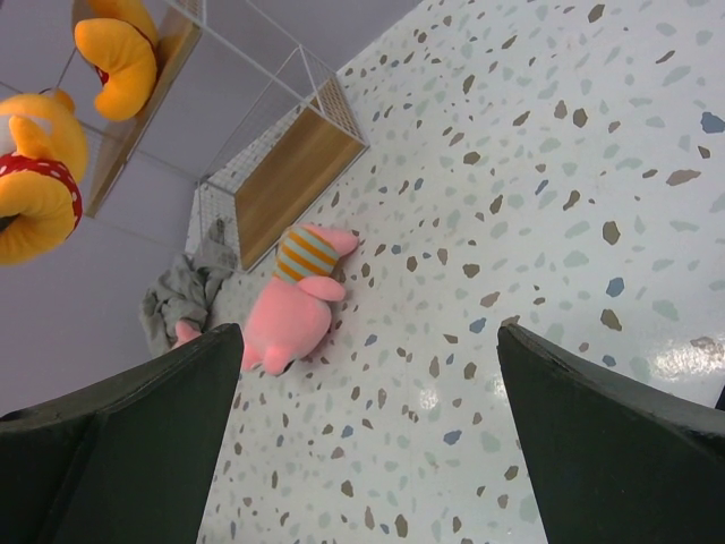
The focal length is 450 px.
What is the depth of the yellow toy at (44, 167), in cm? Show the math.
Real size ≈ 15.2 cm
Edges: (44, 94), (44, 252)
Size in pixels = 252 - 94 = 158 px
Distance from the camera = focal length * real size / size in pixels = 450 * 15.2 / 158 = 43.3 cm
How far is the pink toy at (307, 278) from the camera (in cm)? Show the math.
Real size ≈ 18.0 cm
Edges: (268, 371), (329, 228)
Size in pixels = sqrt((329 - 268)^2 + (371 - 228)^2) = 155 px
Distance from the camera = focal length * real size / size in pixels = 450 * 18.0 / 155 = 52.3 cm
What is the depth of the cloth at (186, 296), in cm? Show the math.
Real size ≈ 21.0 cm
Edges: (147, 342), (228, 248)
Size in pixels = sqrt((228 - 147)^2 + (342 - 248)^2) = 124 px
Distance from the camera = focal length * real size / size in pixels = 450 * 21.0 / 124 = 76.2 cm
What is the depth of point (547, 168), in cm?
40.9
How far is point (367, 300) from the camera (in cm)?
52.2
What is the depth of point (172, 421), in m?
0.10
